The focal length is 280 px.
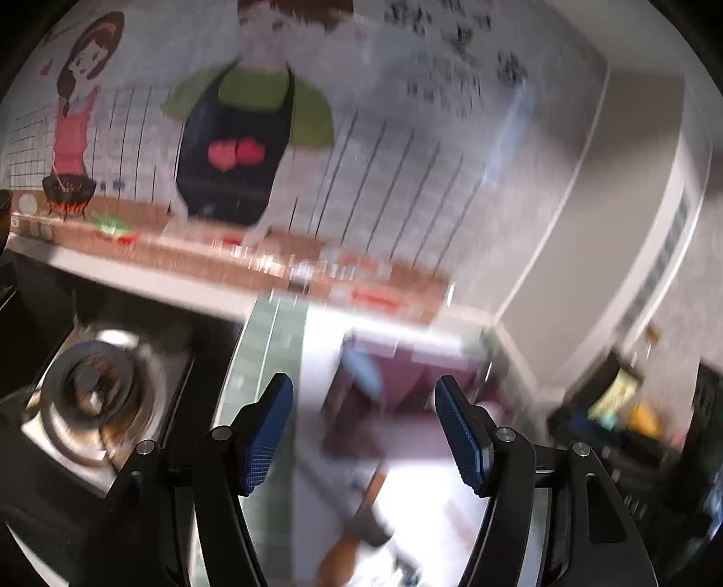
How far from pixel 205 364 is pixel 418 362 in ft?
0.808

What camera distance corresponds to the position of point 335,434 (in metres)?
0.239

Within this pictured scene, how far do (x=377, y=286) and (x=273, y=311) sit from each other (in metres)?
0.175

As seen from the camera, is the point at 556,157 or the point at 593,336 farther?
the point at 556,157

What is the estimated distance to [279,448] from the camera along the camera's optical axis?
0.819ft

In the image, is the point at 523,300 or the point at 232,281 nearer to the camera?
the point at 232,281

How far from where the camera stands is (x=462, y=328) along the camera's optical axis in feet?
1.718

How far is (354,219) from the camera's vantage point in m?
0.396

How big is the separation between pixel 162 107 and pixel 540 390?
2.446ft

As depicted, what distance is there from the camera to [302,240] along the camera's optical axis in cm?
40.6

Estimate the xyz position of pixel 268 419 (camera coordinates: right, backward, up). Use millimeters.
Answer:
(-31, -81, -37)

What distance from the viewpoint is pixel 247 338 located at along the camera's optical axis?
34.7 cm

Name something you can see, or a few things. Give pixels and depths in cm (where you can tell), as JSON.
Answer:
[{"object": "steel gas burner", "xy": [91, 398]}, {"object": "green tiled mat", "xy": [267, 352], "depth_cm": 34.5}, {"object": "blue spoon", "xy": [362, 373], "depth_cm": 22.9}, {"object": "brown-handled utensil", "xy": [348, 542], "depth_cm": 18.7}, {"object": "purple utensil box", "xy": [407, 384], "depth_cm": 29.8}]

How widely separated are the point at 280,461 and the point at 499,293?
0.473 metres

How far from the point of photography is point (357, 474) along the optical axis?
0.254 m

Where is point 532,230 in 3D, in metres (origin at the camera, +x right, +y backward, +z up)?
(0.308, -0.424, 0.137)

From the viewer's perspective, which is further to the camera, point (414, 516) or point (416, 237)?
point (416, 237)

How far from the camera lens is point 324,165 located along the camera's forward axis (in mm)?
344
